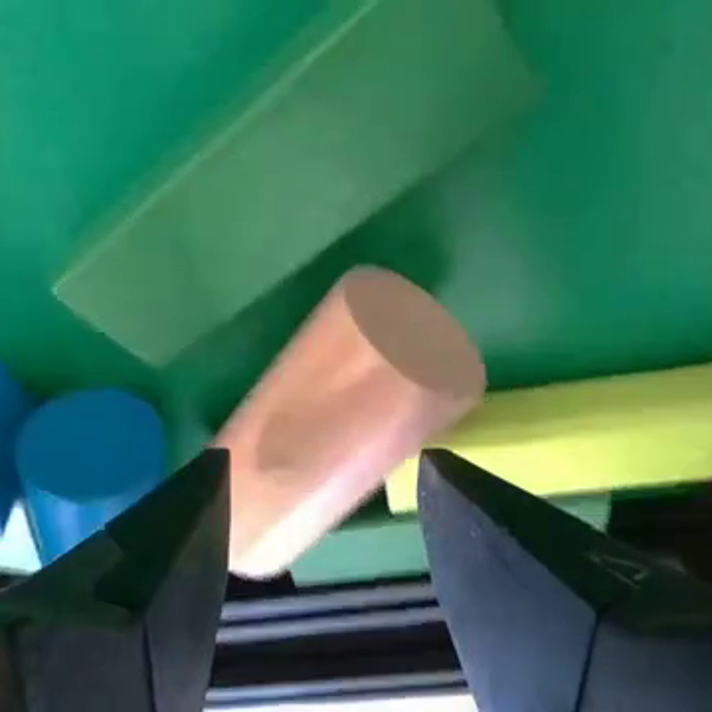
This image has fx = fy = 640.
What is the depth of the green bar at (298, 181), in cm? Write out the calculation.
True size ≈ 2.5 cm
Edge pixels: (246, 108), (339, 238)
Size in the image = sqrt((339 - 246)^2 + (238 - 108)^2) = 160 px
Distance from the camera = focal length * true size / size in the image = 640 * 2.5 / 160 = 10.0 cm
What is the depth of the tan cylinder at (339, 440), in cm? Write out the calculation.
True size ≈ 2.8 cm
Edge pixels: (273, 364), (378, 485)
Size in the image = sqrt((378 - 273)^2 + (485 - 364)^2) = 160 px
Distance from the camera = focal length * true size / size in the image = 640 * 2.8 / 160 = 11.2 cm
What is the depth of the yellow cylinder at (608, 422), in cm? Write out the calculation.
True size ≈ 2.2 cm
Edge pixels: (603, 379), (617, 489)
Size in the image = sqrt((617 - 603)^2 + (489 - 379)^2) = 111 px
Distance from the camera = focal length * true size / size in the image = 640 * 2.2 / 111 = 12.7 cm
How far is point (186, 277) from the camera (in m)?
0.110
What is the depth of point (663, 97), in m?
0.096
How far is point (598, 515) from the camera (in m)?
0.135
